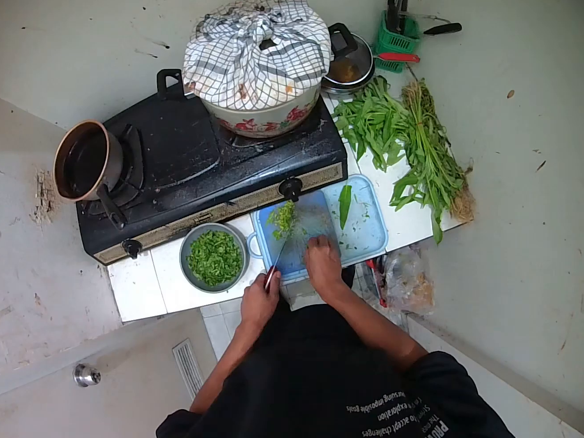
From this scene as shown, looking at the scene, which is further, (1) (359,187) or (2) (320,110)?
(1) (359,187)

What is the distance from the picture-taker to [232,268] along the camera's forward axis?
2.083 ft

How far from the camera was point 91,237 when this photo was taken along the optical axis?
0.572m

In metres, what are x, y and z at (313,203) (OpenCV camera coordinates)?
(0.051, -0.037, 0.658)

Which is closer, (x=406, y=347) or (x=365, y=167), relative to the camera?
(x=406, y=347)

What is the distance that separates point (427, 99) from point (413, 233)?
0.409m

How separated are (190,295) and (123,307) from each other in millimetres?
241

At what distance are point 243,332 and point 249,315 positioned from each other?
40 millimetres

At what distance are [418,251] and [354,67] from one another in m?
0.787

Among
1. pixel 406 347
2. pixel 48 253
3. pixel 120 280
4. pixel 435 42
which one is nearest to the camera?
pixel 406 347

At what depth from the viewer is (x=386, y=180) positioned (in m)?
0.688

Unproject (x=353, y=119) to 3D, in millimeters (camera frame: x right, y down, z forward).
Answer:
(164, -260, 674)

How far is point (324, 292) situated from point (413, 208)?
1.127 feet

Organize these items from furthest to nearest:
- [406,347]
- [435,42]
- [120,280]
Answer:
[120,280]
[435,42]
[406,347]

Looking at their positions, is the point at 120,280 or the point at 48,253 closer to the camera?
the point at 48,253

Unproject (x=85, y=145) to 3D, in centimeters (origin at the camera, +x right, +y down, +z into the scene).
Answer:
(-54.4, -20.4, 55.6)

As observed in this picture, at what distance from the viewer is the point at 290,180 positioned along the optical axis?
60.0 cm

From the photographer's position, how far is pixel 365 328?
0.445 metres

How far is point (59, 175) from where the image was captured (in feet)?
1.558

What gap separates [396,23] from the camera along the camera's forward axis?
542 millimetres

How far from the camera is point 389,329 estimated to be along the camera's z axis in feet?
1.390

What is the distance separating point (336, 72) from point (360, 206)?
0.383 m

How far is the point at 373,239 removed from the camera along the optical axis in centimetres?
66.3
